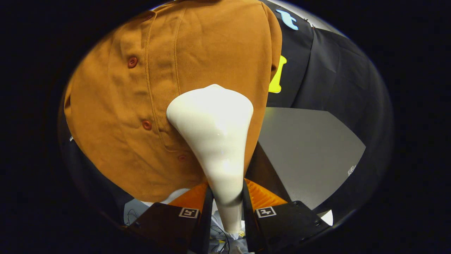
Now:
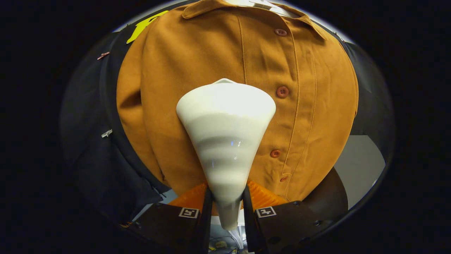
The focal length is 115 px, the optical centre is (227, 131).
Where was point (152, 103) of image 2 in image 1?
moved
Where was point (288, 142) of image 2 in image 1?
[150, 111]
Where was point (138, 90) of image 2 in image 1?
moved
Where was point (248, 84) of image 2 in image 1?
moved
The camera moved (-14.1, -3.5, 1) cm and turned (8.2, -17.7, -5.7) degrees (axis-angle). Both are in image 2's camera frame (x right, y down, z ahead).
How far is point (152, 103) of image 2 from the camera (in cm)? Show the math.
Same point in image 1: it moved, so can't triangulate
Depth by eye ~ 11.2 cm
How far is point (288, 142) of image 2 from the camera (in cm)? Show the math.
Same point in image 1: (150, 111)
Lens distortion: too large to triangulate
Depth by eye ~ 14.4 cm
